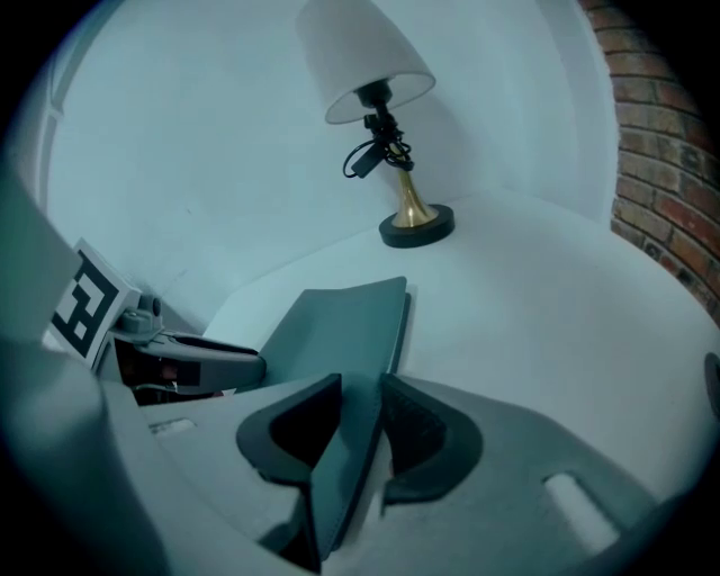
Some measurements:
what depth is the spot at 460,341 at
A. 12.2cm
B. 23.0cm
A
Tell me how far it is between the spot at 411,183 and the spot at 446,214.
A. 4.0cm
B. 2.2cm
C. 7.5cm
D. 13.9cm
C
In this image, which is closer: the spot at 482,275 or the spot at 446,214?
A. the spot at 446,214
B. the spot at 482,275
B
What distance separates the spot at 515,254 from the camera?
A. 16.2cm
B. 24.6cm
A
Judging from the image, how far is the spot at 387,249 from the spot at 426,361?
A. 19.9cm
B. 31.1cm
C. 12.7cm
A
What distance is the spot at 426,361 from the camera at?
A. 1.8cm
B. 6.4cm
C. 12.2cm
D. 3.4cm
C
